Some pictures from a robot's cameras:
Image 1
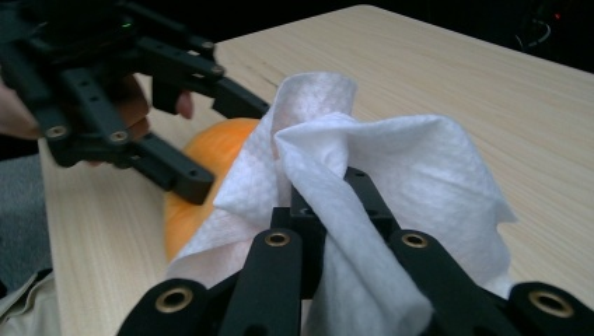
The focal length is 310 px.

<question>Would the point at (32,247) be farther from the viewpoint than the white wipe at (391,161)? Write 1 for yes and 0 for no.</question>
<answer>1</answer>
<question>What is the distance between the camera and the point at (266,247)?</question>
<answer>6.8 centimetres</answer>
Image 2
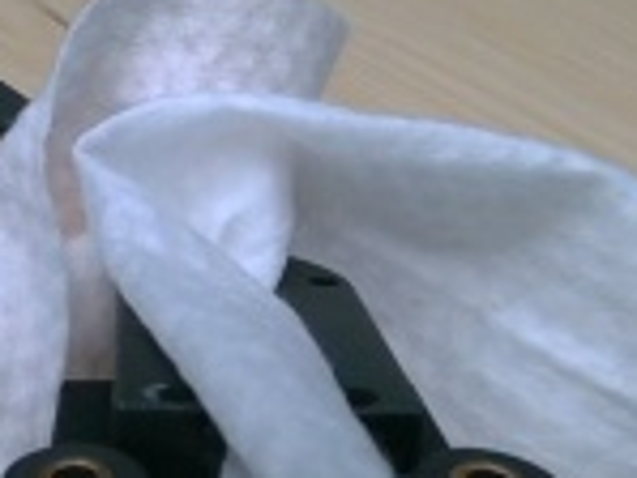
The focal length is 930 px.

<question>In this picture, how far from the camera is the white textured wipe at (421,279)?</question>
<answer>11.6 centimetres</answer>
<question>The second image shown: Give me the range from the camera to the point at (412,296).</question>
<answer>11.8 centimetres</answer>
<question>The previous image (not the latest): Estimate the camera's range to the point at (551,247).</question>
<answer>21.2 centimetres</answer>
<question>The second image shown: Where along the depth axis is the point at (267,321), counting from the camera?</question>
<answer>8.4 centimetres</answer>
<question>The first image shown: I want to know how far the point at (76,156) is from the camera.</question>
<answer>13.6 centimetres</answer>
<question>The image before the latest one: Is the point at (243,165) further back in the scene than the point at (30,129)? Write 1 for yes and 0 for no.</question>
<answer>0</answer>
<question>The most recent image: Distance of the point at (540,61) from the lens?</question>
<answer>40.4 centimetres</answer>
